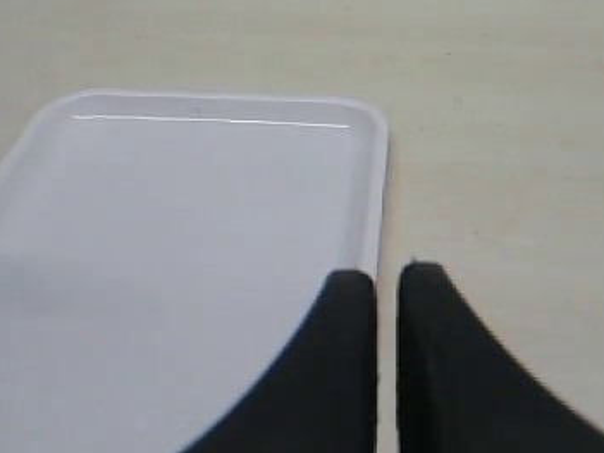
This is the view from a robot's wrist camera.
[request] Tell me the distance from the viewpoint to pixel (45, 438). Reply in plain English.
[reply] 34.4 cm.
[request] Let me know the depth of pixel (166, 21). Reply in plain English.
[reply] Approximately 61.2 cm.
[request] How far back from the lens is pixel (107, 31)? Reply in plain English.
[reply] Looks like 60.1 cm.
